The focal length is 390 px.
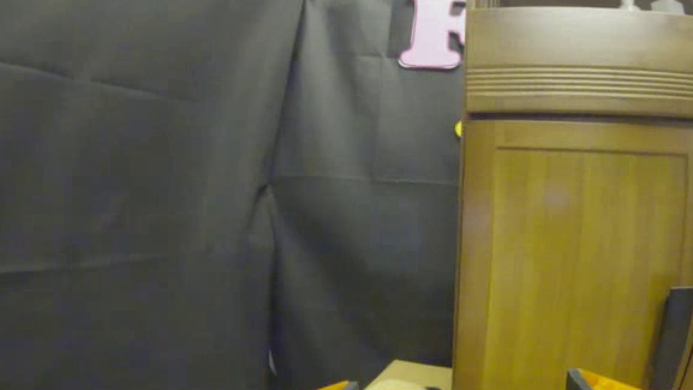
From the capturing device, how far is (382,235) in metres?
1.118

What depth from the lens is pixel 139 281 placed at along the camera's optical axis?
88.9 cm

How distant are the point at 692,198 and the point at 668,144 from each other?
7.7cm

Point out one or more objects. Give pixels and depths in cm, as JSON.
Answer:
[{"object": "shoe cabinet", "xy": [661, 234], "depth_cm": 31.3}]

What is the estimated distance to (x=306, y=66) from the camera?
124.7 cm

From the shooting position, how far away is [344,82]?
1.193 m

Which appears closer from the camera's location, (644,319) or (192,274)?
(644,319)

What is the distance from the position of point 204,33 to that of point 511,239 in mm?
1089

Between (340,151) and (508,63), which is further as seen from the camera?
(340,151)

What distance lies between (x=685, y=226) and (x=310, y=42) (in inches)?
49.67

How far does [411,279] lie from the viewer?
3.563ft

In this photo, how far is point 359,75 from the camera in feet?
3.862

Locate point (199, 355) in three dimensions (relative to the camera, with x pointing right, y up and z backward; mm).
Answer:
(-470, -524, -1002)

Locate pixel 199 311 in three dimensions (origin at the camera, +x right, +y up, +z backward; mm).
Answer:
(-448, -372, -1026)

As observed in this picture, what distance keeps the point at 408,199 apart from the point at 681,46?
86.0cm

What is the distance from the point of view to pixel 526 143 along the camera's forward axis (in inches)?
15.12

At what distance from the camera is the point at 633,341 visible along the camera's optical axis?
324 millimetres

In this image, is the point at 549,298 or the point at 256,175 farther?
the point at 256,175
